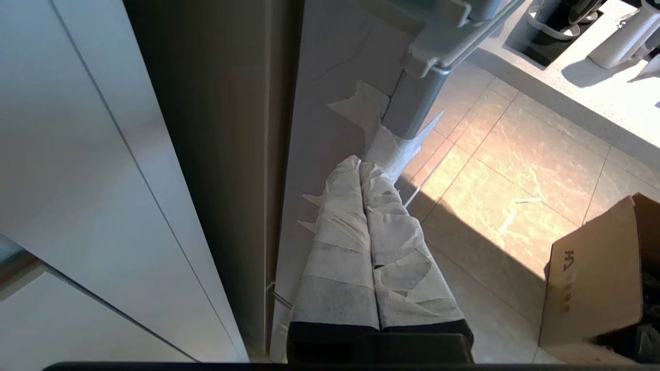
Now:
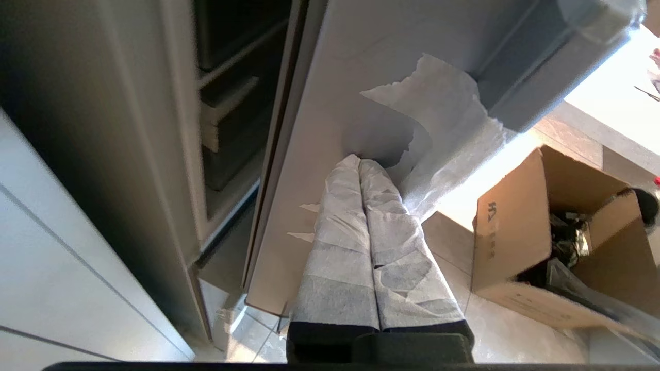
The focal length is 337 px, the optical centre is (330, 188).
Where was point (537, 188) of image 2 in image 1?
[626, 242]
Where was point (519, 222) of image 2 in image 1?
[602, 277]
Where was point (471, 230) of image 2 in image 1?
[543, 277]
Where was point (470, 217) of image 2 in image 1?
[542, 263]
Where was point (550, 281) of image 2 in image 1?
[640, 350]
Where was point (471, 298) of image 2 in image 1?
[539, 353]
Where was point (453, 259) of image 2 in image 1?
[520, 307]
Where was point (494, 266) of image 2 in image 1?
[568, 321]
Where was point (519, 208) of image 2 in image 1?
[602, 261]
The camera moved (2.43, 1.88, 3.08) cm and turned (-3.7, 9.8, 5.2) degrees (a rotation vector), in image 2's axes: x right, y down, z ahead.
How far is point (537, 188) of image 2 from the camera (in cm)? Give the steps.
Match in image 1: (626, 242)
Lens distortion: small
With the camera's turn undone = (626, 242) rotated by (3.7, -9.8, -5.2) degrees = (537, 194)
Shift in y = 194 − 188 = 6 px, too small to triangulate
Estimated depth ≈ 108.8 cm
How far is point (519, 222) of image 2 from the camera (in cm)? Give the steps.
Match in image 1: (602, 277)
Lens distortion: small
With the camera's turn undone = (602, 277) rotated by (3.7, -9.8, -5.2) degrees = (520, 226)
Shift in y = 226 − 222 = 4 px, too small to triangulate
Estimated depth ≈ 113.1 cm
